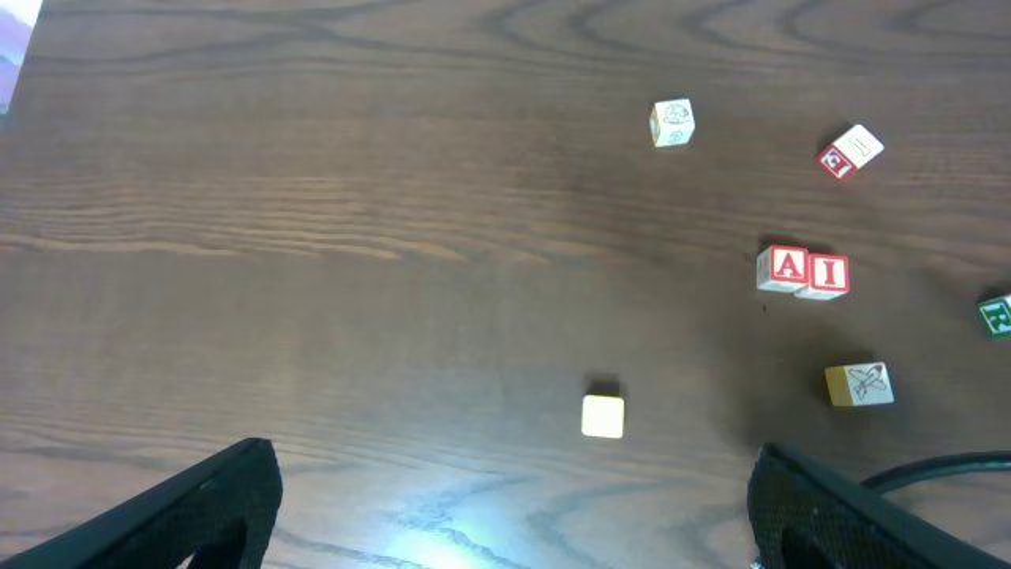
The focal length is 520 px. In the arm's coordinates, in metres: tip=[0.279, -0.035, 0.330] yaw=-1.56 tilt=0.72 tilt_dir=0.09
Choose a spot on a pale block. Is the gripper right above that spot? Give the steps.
Pale block: at (602, 408)
Going straight down, the gripper lands at: (534, 430)
Gap right in the image ≈ 0.053 m
Gap up in the image ≈ 0.018 m
Image right, in the arm's axes = (cos(yaw), sin(yaw)) = (cos(-1.56), sin(-1.56)) = (0.011, -1.000)
Image up, in the arm's axes = (-sin(yaw), cos(yaw)) = (1.000, 0.011)
Move = gap right × image right + gap up × image up = 0.053 × (0.011, -1.000) + 0.018 × (1.000, 0.011) = (0.019, -0.053) m
Target = tip + move = (0.279, -0.035) + (0.019, -0.053) = (0.298, -0.088) m
Distance to move = √(0.019² + (-0.053)²) = 0.056 m
Lined up (within 0.02 m)? 0.056 ≥ 0.02, so no
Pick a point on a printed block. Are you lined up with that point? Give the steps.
Printed block: at (826, 286)
Going straight down, the gripper lands at: (534, 430)
Gap right in the image ≈ 0.230 m
Gap up in the image ≈ 0.112 m
Image right, in the arm's axes = (cos(yaw), sin(yaw)) = (cos(-1.56), sin(-1.56)) = (0.011, -1.000)
Image up, in the arm's axes = (-sin(yaw), cos(yaw)) = (1.000, 0.011)
Move = gap right × image right + gap up × image up = 0.230 × (0.011, -1.000) + 0.112 × (1.000, 0.011) = (0.115, -0.229) m
Target = tip + move = (0.279, -0.035) + (0.115, -0.229) = (0.394, -0.264) m
Distance to move = √(0.115² + (-0.229)²) = 0.256 m
Lined up (within 0.02 m)? 0.256 ≥ 0.02, so no
